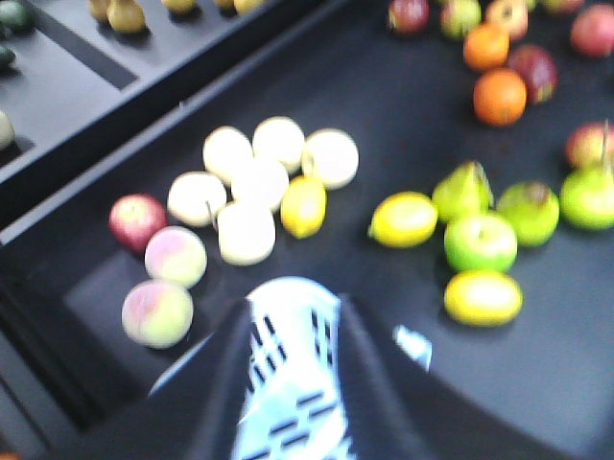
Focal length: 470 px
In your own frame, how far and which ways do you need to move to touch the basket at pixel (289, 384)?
Left 0 centimetres / down 31 centimetres / forward 32 centimetres
